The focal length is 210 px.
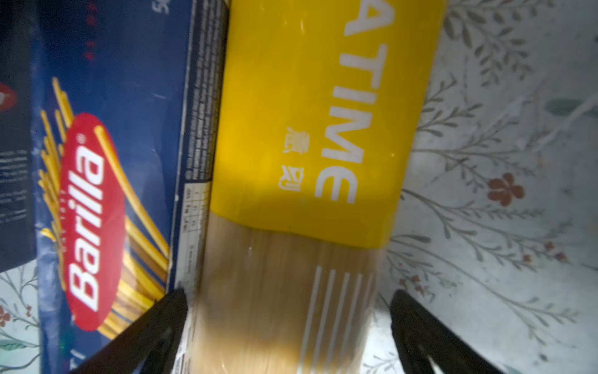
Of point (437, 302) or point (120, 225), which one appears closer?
point (120, 225)

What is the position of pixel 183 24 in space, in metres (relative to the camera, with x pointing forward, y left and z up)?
(0.072, 0.036, 0.051)

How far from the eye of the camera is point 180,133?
0.261ft

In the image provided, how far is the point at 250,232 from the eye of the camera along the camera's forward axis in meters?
0.087

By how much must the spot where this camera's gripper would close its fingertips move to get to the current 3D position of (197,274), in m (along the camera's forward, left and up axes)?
(0.004, 0.042, 0.010)

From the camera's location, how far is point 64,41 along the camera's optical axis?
0.249ft

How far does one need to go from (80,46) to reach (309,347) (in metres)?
0.140

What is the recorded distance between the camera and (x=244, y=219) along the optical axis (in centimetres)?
8.7

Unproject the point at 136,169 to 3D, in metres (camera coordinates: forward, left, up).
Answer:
(0.078, 0.056, 0.004)

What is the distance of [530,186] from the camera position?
3.64 inches

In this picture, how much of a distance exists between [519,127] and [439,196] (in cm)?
4.1

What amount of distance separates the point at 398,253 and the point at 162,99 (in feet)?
0.398

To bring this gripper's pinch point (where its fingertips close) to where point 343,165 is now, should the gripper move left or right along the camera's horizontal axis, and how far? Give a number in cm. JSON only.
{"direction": "right", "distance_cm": 2.2}

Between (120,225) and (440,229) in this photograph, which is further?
(440,229)

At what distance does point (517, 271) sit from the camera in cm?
9.7

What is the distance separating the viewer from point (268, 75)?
78 mm

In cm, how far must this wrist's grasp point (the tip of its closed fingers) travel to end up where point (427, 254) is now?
7.2

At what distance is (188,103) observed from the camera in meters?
0.079

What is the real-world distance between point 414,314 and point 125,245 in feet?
0.376

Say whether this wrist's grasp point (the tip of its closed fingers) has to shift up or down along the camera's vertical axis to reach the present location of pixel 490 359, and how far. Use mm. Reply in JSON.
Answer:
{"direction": "down", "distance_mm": 32}

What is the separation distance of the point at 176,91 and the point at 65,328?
110 millimetres

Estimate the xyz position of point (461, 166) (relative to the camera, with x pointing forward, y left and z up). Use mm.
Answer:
(95, -79, 7)

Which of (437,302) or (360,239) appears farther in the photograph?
(437,302)

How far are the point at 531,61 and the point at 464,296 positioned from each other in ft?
0.332

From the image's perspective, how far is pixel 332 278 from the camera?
3.36 inches
